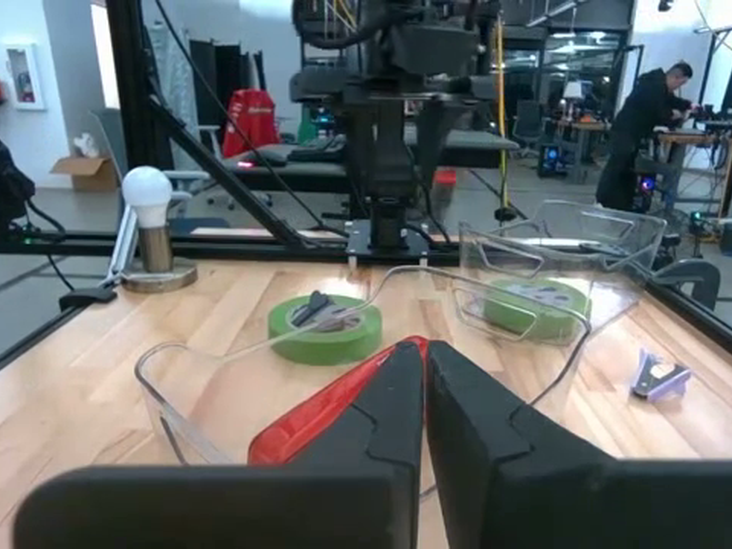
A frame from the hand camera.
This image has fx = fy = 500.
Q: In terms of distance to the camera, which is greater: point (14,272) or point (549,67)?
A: point (549,67)
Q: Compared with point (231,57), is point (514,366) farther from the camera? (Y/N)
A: N
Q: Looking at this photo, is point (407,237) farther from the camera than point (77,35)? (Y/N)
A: N
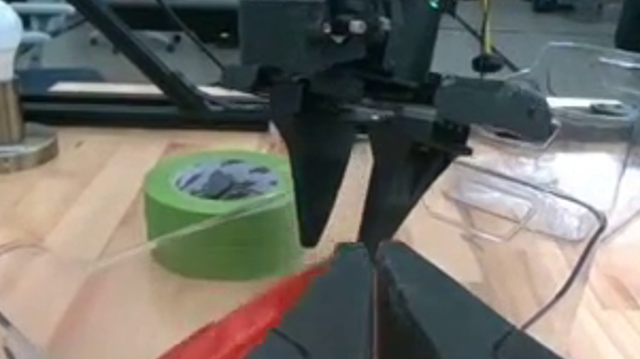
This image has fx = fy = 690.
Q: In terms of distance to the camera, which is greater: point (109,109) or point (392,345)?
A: point (109,109)
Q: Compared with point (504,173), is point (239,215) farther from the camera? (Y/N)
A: N
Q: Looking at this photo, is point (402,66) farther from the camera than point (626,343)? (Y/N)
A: N
